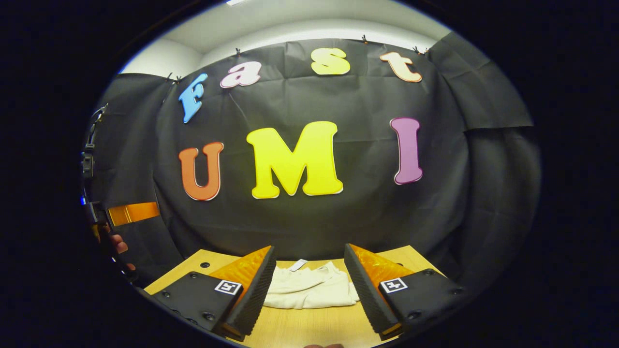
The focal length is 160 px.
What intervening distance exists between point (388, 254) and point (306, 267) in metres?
0.36

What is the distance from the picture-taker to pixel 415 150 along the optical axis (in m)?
0.53

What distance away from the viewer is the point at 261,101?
56.8 cm

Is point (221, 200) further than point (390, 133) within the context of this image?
Yes

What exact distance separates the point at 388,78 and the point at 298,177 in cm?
68.4

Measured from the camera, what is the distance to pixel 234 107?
57.2 centimetres

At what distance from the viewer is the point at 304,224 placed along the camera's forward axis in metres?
0.58

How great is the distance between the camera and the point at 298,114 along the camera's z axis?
21.99 inches

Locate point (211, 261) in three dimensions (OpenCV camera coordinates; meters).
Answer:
(-0.475, 0.460, 0.526)

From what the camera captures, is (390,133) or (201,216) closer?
(390,133)

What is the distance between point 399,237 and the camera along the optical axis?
568 millimetres

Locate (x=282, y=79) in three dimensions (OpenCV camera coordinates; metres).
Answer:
(-0.124, -0.506, 0.561)

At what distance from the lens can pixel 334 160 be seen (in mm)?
552

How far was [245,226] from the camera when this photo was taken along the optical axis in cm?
60.0

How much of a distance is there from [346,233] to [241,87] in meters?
0.88

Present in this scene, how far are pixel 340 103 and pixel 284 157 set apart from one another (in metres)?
0.33

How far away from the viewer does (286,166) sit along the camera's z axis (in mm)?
564

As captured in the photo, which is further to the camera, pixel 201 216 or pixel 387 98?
pixel 201 216

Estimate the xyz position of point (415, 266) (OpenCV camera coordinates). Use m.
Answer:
(0.413, 0.392, 0.399)

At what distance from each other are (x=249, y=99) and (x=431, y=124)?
84.0 cm

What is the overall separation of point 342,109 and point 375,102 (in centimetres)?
15.7
